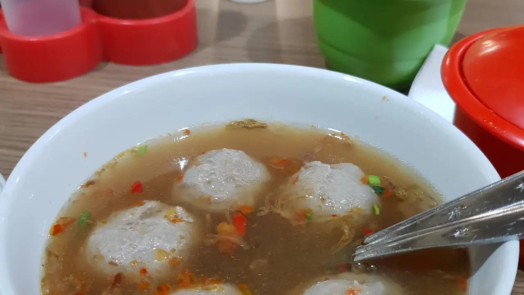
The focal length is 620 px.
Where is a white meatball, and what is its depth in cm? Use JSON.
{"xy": [143, 240], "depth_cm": 20.3}
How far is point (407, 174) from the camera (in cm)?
23.3
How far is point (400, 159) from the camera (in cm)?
23.6
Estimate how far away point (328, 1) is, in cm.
28.1
